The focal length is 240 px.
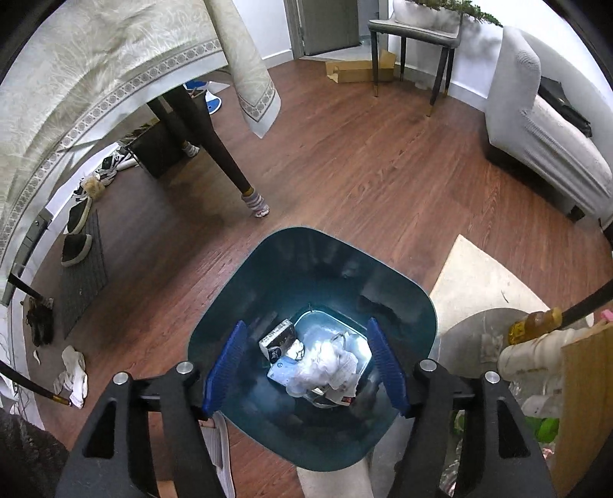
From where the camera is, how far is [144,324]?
0.540 meters

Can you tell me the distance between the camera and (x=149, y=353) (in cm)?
49.9

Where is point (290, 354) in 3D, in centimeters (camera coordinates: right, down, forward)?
(-3.1, 18.9, 43.2)

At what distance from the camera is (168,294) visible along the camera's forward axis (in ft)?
1.893

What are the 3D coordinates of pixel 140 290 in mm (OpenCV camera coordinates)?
(-514, 100, 595)

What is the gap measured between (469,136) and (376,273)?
3.351 feet

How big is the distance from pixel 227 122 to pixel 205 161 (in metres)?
0.319

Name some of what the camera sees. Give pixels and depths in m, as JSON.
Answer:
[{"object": "teal trash bin", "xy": [314, 268], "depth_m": 0.351}, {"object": "pale blue packet", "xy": [283, 369], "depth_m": 0.415}, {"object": "small dark box", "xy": [277, 338], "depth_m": 0.395}, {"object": "dark leg", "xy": [226, 161], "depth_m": 0.483}, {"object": "beige mat", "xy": [478, 283], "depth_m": 0.485}]

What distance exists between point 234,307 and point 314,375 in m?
0.212

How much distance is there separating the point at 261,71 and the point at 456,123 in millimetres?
1049

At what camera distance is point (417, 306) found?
237 millimetres

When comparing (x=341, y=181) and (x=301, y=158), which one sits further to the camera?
(x=301, y=158)

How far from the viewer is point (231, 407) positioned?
0.724ft

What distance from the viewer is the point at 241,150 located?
2.753 ft

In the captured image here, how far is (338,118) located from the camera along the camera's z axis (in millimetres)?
877

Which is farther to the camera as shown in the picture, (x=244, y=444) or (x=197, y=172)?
(x=197, y=172)

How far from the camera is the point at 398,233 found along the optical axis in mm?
585

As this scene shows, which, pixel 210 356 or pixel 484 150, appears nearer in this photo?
pixel 210 356
